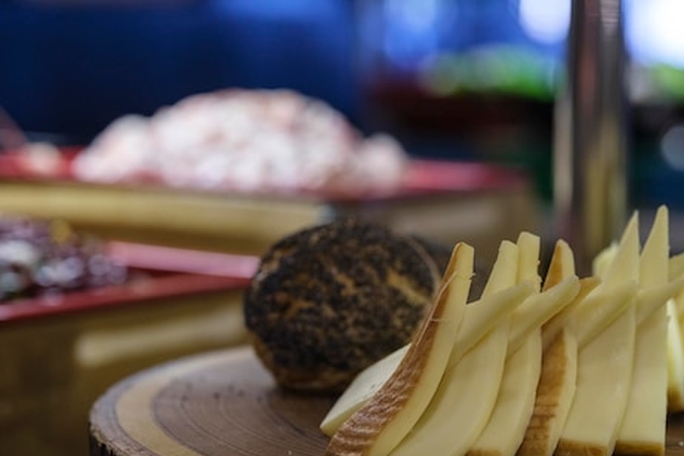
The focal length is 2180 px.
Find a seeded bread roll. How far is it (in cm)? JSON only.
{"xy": [336, 302], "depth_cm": 88.6}
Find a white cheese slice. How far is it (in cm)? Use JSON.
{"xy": [650, 357], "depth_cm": 80.6}
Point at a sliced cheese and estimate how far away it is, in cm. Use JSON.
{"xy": [604, 370], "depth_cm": 79.7}
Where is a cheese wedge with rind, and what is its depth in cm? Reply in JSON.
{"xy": [517, 373], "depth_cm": 78.4}
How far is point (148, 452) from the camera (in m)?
0.772
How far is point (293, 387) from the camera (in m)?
0.885
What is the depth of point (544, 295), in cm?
78.1
